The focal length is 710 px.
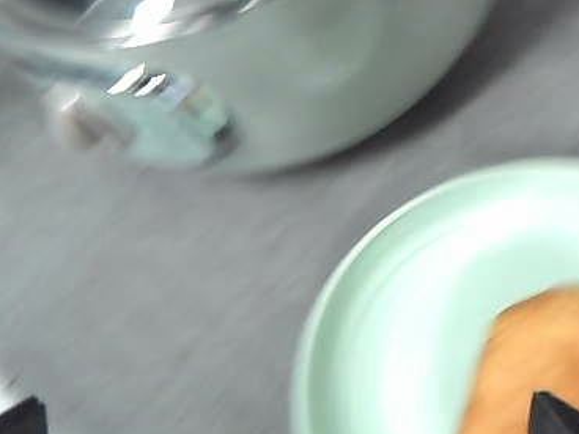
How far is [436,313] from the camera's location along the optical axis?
1.041ft

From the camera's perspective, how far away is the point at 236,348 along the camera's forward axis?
0.349m

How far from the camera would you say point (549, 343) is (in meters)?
0.249

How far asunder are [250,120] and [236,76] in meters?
0.029

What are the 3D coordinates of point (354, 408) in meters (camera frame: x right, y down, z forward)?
(0.029, 0.084, 0.309)

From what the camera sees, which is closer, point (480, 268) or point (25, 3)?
point (25, 3)

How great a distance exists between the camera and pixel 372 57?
0.288m

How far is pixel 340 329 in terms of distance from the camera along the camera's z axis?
1.044 ft

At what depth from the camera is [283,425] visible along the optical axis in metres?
0.328

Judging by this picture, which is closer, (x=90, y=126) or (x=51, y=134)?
(x=90, y=126)

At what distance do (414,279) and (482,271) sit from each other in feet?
0.098

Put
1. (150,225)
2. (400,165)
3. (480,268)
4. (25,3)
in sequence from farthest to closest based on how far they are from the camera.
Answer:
(150,225) → (400,165) → (480,268) → (25,3)

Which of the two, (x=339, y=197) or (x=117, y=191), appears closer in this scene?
(x=339, y=197)

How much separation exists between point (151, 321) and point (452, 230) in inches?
6.33

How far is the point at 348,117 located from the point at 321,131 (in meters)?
0.013

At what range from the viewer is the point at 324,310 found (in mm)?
312

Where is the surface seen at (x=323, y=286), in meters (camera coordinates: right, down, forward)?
(0.016, 0.034, 0.345)

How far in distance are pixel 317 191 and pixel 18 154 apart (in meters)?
0.197

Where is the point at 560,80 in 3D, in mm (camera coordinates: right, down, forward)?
(128, -64, 341)

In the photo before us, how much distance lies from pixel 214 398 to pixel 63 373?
0.090 meters

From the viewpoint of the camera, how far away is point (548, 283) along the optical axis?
306mm

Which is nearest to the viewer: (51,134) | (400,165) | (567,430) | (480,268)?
(567,430)

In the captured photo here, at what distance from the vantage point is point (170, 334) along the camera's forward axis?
0.364 meters
